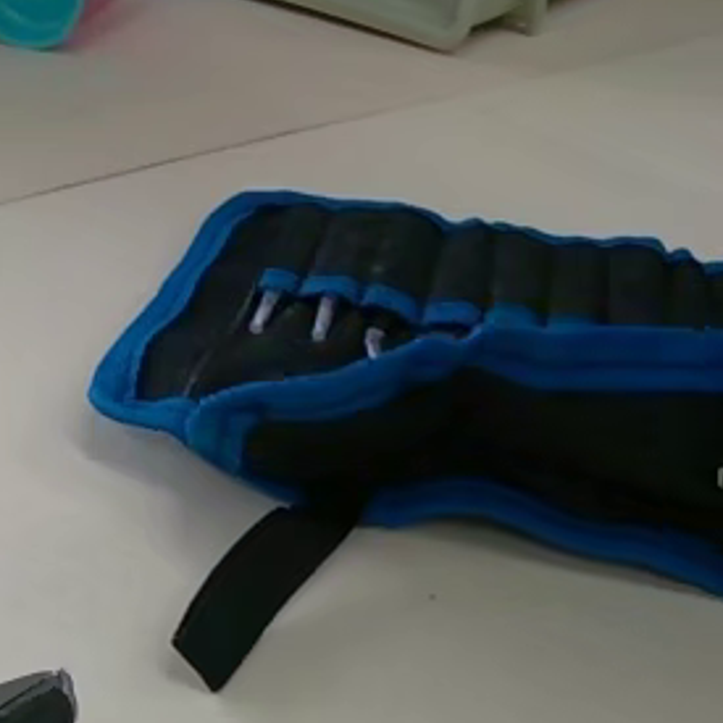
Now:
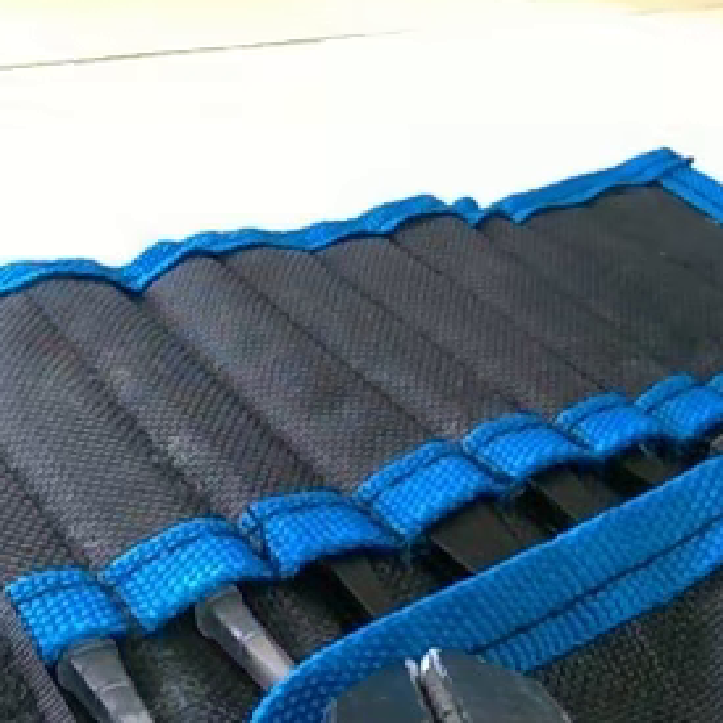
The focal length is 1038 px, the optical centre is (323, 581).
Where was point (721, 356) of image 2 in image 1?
hidden
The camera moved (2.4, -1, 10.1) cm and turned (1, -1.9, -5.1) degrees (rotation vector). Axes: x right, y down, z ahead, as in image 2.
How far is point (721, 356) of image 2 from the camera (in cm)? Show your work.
Match in image 1: hidden, so can't triangulate
Depth by eye ≈ 17.5 cm
